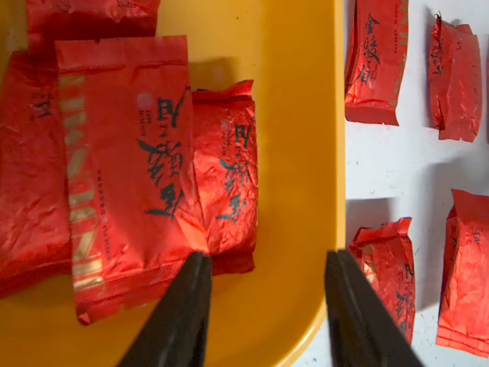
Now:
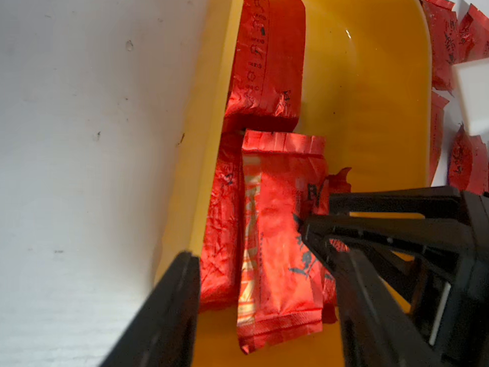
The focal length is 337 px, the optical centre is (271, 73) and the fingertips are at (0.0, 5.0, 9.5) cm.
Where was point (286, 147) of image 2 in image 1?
[123, 56]
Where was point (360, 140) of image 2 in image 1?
[268, 43]
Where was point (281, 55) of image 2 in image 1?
out of view
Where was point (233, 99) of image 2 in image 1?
[33, 4]
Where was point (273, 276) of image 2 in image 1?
[123, 223]
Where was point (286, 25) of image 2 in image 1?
out of view
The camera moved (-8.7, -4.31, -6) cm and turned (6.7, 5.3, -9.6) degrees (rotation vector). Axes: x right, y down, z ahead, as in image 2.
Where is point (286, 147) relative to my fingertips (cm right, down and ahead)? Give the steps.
Match in image 1: (123, 56)
Lens distortion: small
Corrected for the turn = (123, 56) rotated by (-6.7, -5.3, 9.6) degrees = (87, 67)
Parallax in x = 87 - 286 = -199 px
Pixels from centre = 87 - 271 = -184 px
Depth = (focal length * move right - pixels from centre * move ahead) / parallax = (337 * (-8.7) - (-184) * (-6)) / (-199) = (-2931.9 - 1104) / (-199) = -4035.9 / (-199) = 20.3 cm
Right of the camera ≈ 0.9 cm
Down from the camera ≈ 4.2 cm
From the fingertips = (right, down, depth) - fingertips = (0.9, 4.2, 20.3) - (0.0, 5.0, 9.5) = (0.9, -0.8, 10.8) cm
Would closing now pinch that exact spot? no
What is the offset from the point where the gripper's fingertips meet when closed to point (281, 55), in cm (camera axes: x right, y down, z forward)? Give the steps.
Match in image 1: out of view, so can't triangulate
Estimated depth ≈ 21.7 cm
Right of the camera ≈ 0.7 cm
Down from the camera ≈ -1.0 cm
From the fingertips = (right, down, depth) - fingertips = (0.7, -1.0, 21.7) - (0.0, 5.0, 9.5) = (0.7, -6.0, 12.2) cm
Would closing now pinch that exact spot? no
